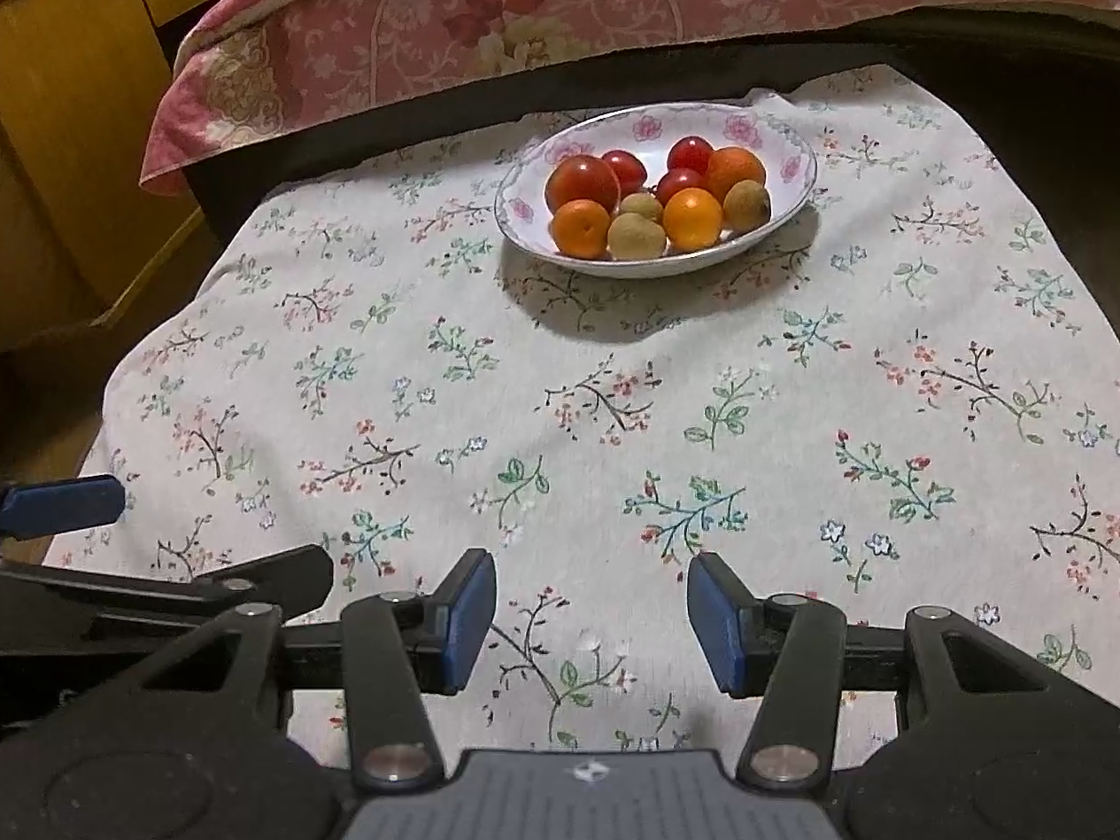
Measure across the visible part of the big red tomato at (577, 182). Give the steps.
Actual size: about 4.1 cm
Endpoints: (546, 184), (618, 181)
Size in pixels = sqrt((618 - 546)^2 + (184 - 181)^2) = 72 px
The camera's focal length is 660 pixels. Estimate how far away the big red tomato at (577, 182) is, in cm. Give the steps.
Distance from the camera = focal length * actual size / size in pixels = 660 * 4.1 / 72 = 37.6 cm
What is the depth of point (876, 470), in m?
0.242
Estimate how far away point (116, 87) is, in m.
0.713
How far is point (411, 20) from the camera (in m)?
0.442
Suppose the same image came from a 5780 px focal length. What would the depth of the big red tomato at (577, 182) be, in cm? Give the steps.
Distance from the camera = focal length * actual size / size in pixels = 5780 * 4.1 / 72 = 329.1 cm
